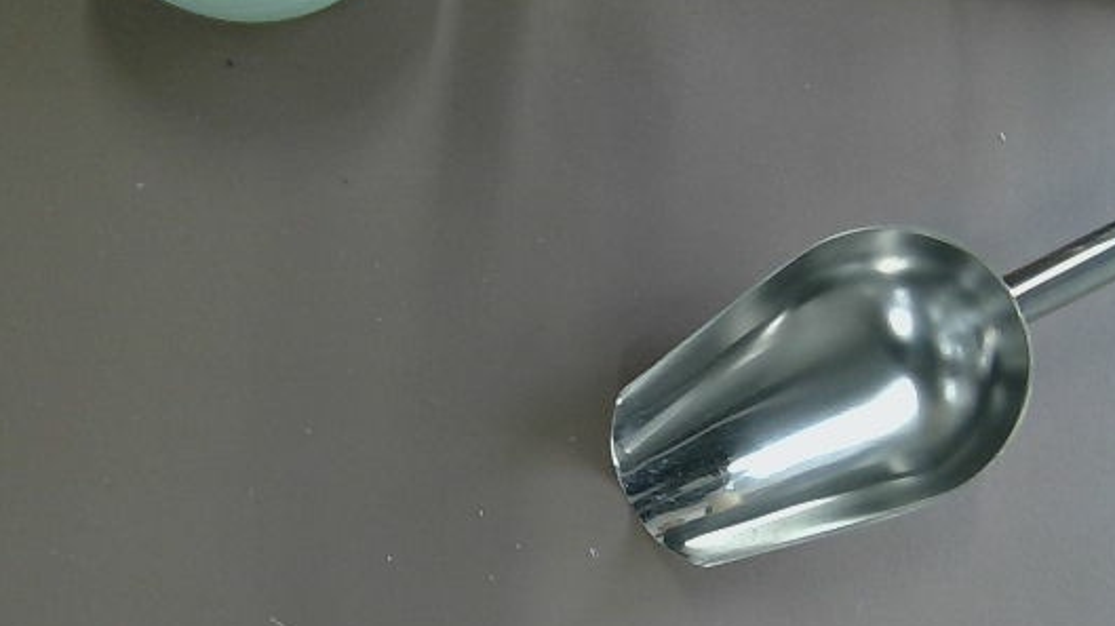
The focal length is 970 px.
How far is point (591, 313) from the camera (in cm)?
37.0
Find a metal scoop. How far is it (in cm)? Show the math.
Position in the image: (861, 380)
Opposite edges: (897, 228), (1005, 443)
Size in pixels = √((1005 − 897)² + (443 − 228)²) = 241 px
Physical size ≈ 8.2 cm
Depth = focal length × physical size ÷ size in pixels = 970 × 8.2 ÷ 241 = 33.0 cm
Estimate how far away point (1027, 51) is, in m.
0.380
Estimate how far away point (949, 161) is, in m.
0.377
